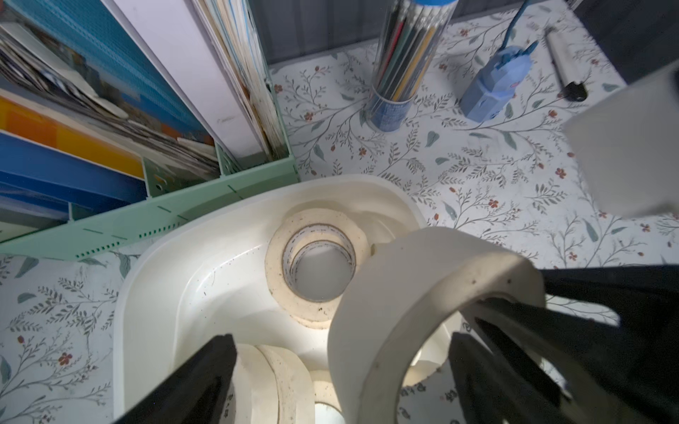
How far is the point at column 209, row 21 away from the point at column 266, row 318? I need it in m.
0.295 m or so.

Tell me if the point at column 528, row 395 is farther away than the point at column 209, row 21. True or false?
False.

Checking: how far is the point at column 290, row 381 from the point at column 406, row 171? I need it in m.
I'd say 0.299 m.

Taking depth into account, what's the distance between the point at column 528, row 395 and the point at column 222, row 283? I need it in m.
About 0.334 m.

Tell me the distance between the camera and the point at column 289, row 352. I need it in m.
Maybe 0.271 m.

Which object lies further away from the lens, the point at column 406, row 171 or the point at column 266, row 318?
The point at column 406, row 171 is further away.

